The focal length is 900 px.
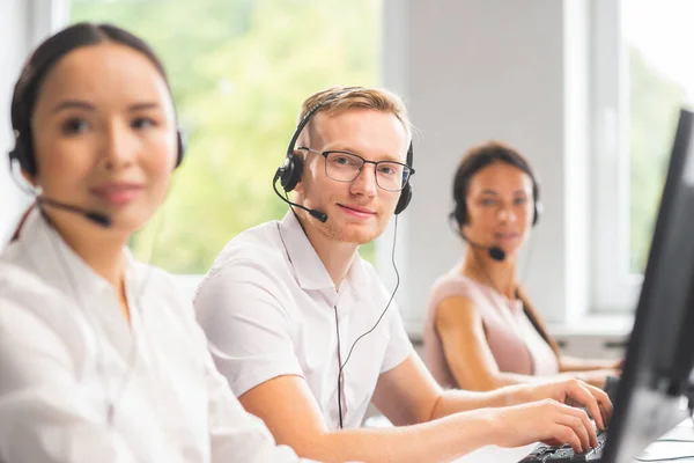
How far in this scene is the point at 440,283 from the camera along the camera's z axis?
244 cm

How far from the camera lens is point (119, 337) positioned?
0.96 meters

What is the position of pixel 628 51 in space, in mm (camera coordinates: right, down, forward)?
(1115, -712, 3562)

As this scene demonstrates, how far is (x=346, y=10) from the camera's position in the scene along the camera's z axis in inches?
142

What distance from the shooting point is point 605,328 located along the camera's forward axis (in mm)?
3154

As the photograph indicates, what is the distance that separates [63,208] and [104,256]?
0.08 meters

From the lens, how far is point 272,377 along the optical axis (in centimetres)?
133

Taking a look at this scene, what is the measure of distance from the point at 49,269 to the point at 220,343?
18.6 inches

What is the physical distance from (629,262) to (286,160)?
2360mm

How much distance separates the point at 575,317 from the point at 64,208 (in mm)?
2685

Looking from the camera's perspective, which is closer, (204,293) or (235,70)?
(204,293)

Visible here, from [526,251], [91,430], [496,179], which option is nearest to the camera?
[91,430]

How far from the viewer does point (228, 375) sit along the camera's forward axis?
1.33 m

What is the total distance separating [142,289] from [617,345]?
2.36 meters

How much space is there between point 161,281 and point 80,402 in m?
0.24

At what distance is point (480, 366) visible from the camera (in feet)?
7.41

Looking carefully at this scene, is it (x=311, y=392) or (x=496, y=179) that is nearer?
(x=311, y=392)

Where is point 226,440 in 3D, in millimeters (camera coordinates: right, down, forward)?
(-149, 257, 1108)

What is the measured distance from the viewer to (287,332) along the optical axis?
1438 millimetres

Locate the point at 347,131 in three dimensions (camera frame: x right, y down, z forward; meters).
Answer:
(0.00, -0.17, 1.55)

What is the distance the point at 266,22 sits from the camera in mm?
3680

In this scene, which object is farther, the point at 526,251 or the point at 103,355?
the point at 526,251

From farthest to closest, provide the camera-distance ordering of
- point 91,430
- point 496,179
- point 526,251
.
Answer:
1. point 526,251
2. point 496,179
3. point 91,430
